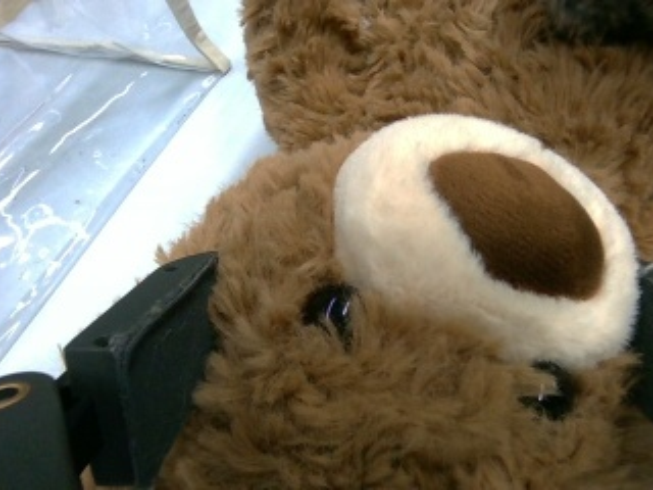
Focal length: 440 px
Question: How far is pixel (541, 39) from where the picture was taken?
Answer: about 12.2 cm

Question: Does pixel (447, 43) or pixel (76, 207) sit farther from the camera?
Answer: pixel (76, 207)

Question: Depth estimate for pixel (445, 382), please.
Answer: about 7.7 cm

